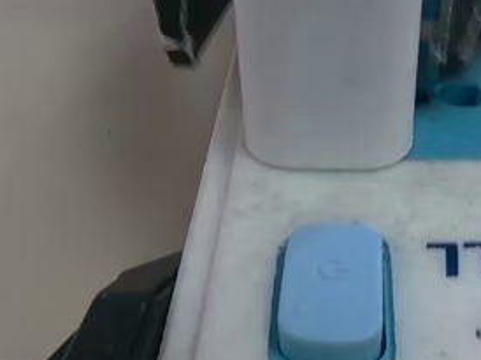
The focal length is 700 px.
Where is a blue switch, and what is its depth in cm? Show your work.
Pixel: (332, 299)
Opposite edges: (272, 298), (394, 298)
Apparent span = 394 - 272 = 122 px
True span ≈ 1.3 cm
Depth = focal length × true span / apparent span = 700 × 1.3 / 122 = 7.5 cm
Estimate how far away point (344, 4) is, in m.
0.080
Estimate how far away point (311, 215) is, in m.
0.085
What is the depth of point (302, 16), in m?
0.081
